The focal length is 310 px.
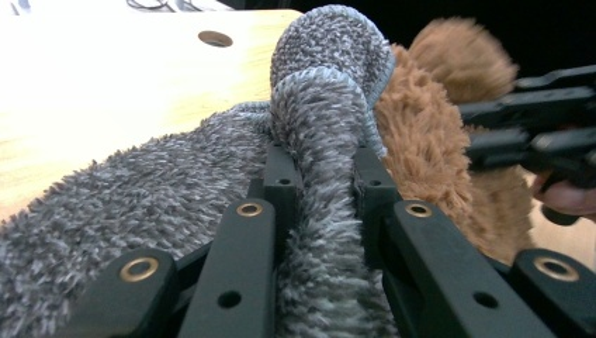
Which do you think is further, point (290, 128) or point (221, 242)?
point (290, 128)

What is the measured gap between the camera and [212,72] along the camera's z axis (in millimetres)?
368

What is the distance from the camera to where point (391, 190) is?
0.274 ft

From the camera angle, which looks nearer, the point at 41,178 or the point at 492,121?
the point at 492,121

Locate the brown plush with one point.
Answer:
(429,133)

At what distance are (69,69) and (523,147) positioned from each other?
0.387 metres

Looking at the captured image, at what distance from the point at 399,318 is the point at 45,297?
9.2cm

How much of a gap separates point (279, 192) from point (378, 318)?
4.0 centimetres

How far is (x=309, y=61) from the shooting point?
120 millimetres

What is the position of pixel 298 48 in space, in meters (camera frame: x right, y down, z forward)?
(0.000, -0.049, 0.124)

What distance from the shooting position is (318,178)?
0.093 metres

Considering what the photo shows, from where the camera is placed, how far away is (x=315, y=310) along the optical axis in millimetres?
74

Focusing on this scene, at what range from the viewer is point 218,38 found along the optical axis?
0.435 meters

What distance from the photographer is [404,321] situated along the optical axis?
6.5 cm

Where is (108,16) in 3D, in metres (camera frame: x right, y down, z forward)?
(-0.244, -0.197, 0.390)

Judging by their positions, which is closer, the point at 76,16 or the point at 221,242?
the point at 221,242

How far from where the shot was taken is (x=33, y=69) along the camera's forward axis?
283 millimetres

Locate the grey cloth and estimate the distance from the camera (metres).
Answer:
[319,99], 0.103 metres

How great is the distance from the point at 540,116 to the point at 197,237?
0.203 metres
